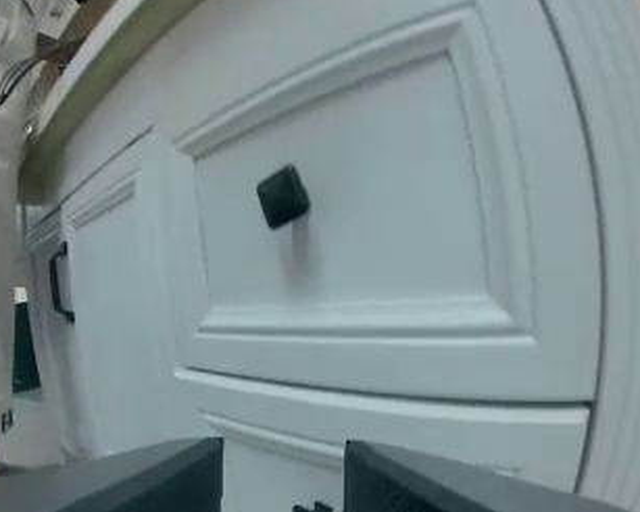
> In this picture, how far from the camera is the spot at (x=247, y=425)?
20.8 cm
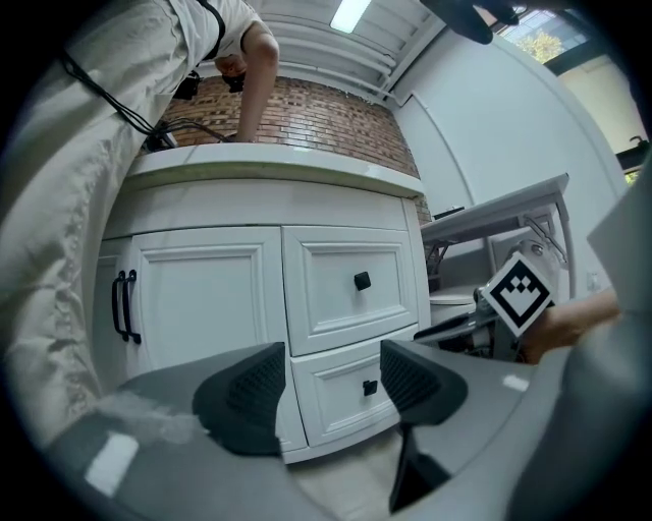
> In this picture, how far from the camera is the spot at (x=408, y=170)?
107.4 cm
